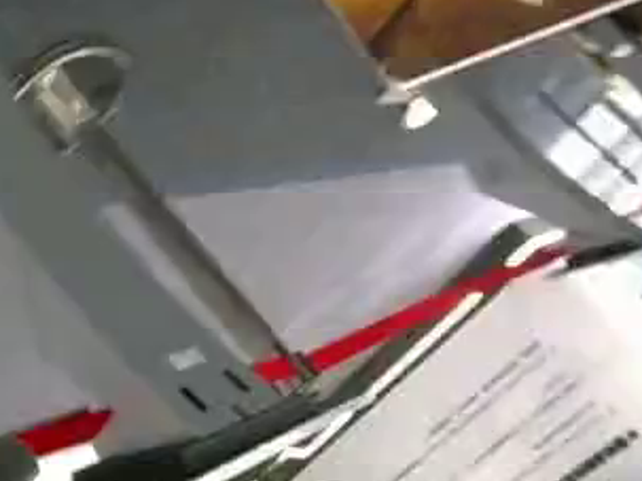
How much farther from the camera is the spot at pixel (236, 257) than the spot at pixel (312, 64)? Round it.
With the spot at pixel (312, 64) set to zero depth, the spot at pixel (236, 257) sits at 0.9 m.

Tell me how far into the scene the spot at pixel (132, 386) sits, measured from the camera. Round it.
The camera sees the spot at pixel (132, 386) at a depth of 1.2 m.

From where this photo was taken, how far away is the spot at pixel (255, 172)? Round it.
Along the camera's viewing axis, the spot at pixel (255, 172) is 3.3 m out.

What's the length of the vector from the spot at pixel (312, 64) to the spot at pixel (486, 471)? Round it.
The spot at pixel (486, 471) lies at a distance from the spot at pixel (312, 64) of about 5.4 m.

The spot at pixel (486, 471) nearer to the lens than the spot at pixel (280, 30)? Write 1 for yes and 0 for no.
0

